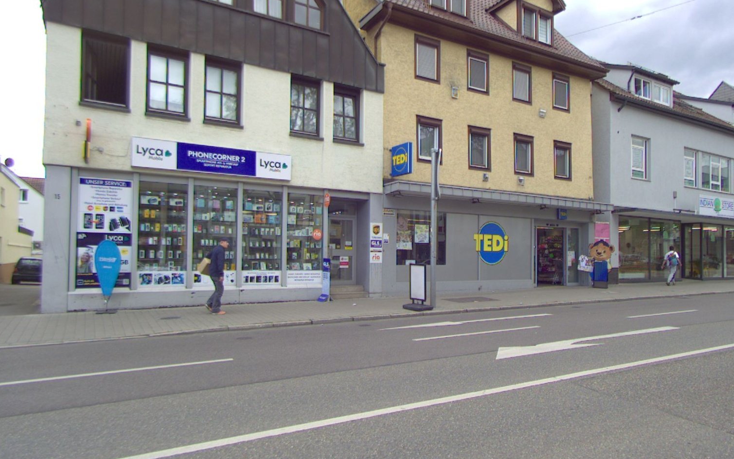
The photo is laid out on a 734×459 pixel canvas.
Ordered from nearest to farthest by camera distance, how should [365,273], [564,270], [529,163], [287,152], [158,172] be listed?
[158,172] < [287,152] < [365,273] < [529,163] < [564,270]

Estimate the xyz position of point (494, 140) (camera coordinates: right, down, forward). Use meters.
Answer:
(4.77, -3.18, 17.82)

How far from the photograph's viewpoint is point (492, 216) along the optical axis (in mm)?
17504

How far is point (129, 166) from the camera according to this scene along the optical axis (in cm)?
1180

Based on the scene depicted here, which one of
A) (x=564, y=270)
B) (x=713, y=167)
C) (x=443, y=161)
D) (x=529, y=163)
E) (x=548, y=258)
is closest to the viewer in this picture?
(x=443, y=161)

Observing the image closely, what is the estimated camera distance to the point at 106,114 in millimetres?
11599

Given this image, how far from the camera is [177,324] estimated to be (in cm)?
957

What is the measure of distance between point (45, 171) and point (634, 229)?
114 feet

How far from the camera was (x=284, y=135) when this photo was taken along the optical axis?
45.0ft

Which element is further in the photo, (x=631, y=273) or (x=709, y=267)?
(x=709, y=267)

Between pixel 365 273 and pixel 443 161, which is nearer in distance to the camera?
pixel 365 273

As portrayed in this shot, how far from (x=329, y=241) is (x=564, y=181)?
34.3 feet

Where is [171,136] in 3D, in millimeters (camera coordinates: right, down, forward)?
(-4871, -2220, 12275)

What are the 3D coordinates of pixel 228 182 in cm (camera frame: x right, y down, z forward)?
(-369, -122, 1307)

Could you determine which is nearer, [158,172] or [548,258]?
[158,172]

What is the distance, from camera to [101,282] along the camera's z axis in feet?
37.0

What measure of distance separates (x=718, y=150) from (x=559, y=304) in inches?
775

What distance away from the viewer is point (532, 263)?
18948 mm

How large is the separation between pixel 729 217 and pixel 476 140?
16.6 metres

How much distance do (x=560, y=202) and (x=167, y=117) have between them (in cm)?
1394

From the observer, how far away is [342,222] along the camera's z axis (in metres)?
16.8

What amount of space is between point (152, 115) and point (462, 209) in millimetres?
10008

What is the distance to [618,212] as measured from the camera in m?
21.8
